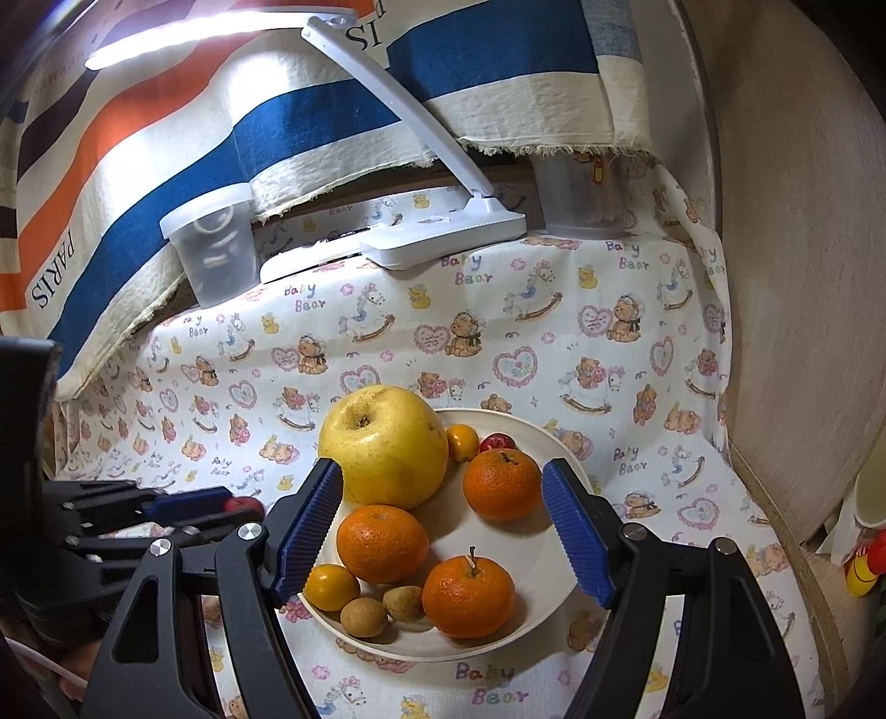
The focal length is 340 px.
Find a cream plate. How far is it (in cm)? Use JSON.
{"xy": [527, 547], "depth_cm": 18.1}
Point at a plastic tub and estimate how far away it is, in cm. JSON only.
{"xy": [582, 191], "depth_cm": 22.4}
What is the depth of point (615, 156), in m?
0.20
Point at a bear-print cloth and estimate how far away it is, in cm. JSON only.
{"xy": [601, 343], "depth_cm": 24.6}
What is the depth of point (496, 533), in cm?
19.3
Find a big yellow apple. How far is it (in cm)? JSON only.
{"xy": [386, 438], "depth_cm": 18.8}
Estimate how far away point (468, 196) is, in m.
0.32
